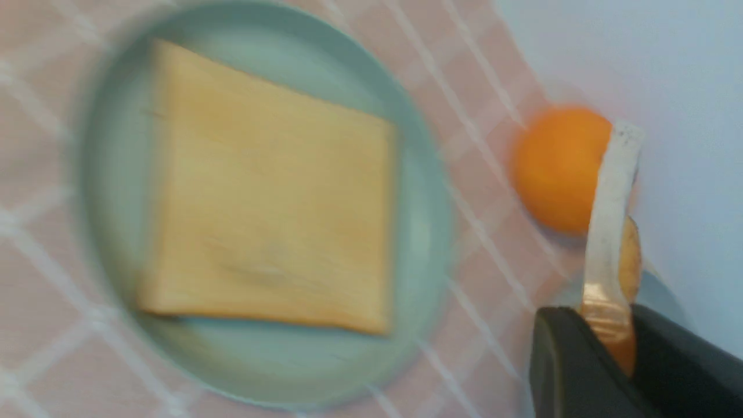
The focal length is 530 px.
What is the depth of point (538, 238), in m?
0.363
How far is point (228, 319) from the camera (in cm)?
25.0
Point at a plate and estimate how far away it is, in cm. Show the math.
Location: (274, 364)
Opposite edges: (91, 259), (436, 153)
Size in pixels = sqrt((436 - 91)**2 + (259 - 153)**2) = 361 px
True size ~ 18.1 cm
Depth = focal length * true size / size in pixels = 530 * 18.1 / 361 = 26.6 cm
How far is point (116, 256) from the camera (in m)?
0.229
